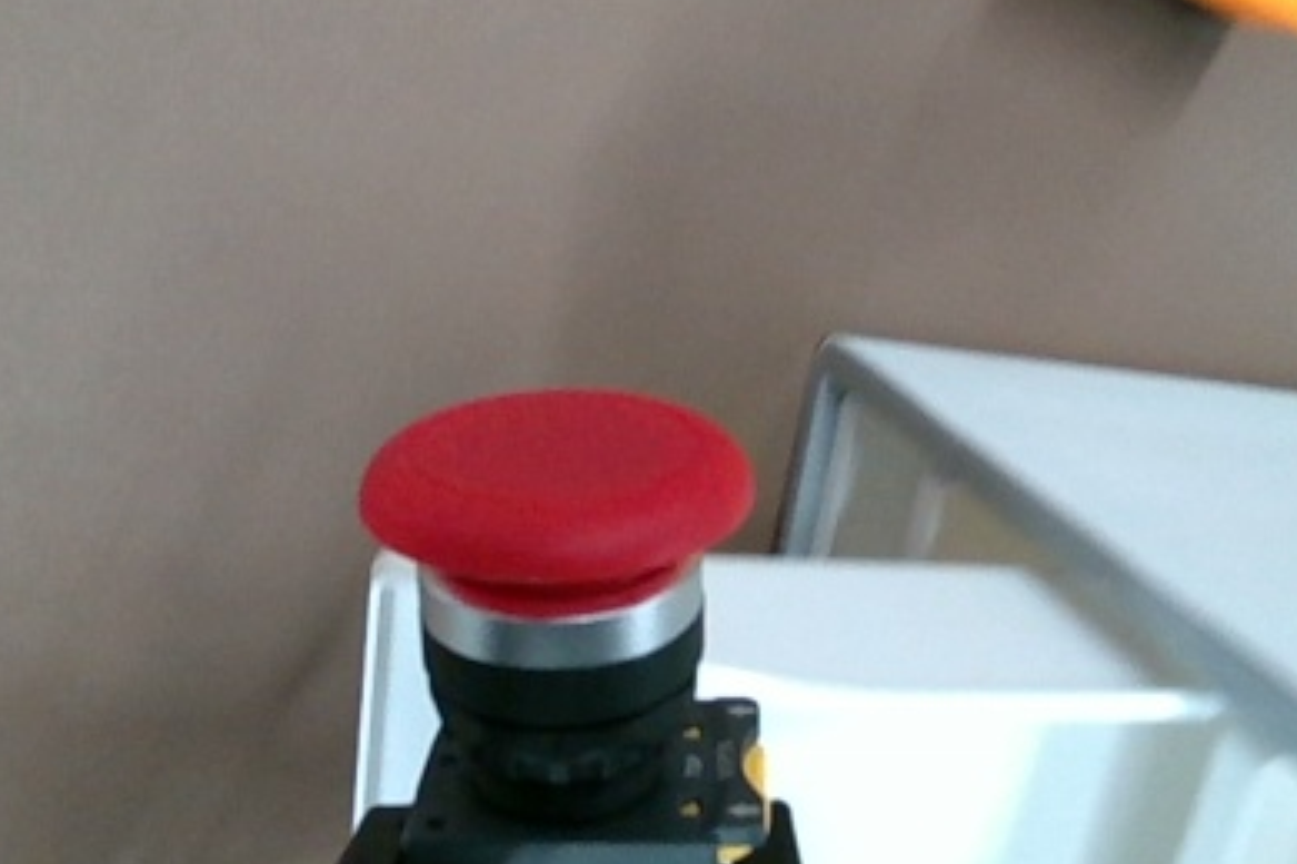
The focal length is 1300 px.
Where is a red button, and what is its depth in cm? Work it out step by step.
Pixel: (565, 502)
Edge pixels: (361, 505), (748, 505)
Size in the image = 748 − 361 = 387 px
Actual size ≈ 3.9 cm
Depth = focal length × actual size ÷ size in the image = 1300 × 3.9 ÷ 387 = 13.1 cm
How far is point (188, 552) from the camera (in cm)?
39.3
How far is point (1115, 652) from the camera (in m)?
0.245
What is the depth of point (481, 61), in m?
0.366
